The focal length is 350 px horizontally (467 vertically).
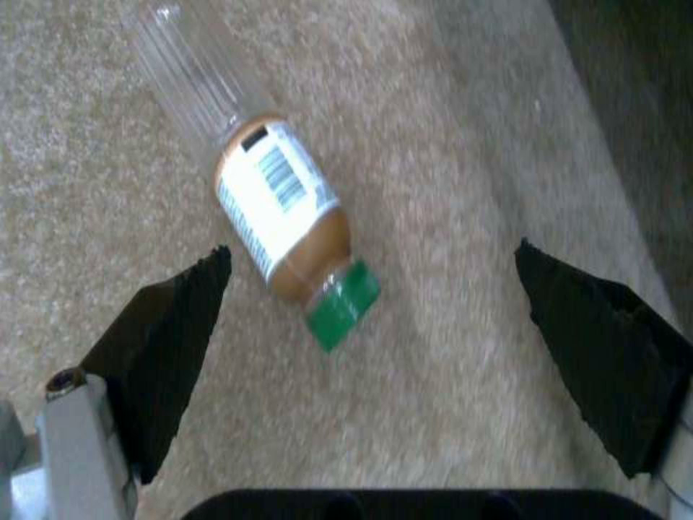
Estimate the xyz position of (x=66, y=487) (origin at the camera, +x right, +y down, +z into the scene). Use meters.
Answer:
(-0.045, 0.027, 0.057)

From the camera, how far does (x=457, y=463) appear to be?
0.21 m

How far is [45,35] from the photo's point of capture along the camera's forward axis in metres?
0.22

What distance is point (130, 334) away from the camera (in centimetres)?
7.9

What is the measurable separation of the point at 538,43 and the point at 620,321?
0.980ft

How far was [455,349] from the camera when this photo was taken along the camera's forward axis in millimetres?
224

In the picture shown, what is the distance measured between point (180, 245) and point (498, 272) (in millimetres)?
206

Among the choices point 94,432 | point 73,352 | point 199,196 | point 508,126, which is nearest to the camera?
point 94,432

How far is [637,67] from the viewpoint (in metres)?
0.33

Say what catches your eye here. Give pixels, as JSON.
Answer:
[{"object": "clear plastic bottle", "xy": [271, 195]}]

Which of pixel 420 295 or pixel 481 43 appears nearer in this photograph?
pixel 420 295

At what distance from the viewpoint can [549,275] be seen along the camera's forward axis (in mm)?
105

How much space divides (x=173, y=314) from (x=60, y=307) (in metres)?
0.14

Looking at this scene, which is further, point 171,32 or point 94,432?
point 171,32

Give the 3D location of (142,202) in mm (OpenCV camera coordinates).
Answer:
(-121, -26, 208)

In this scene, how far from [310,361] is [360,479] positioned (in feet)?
0.18

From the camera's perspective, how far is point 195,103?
0.19 meters

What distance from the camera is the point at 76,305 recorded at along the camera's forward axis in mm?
186
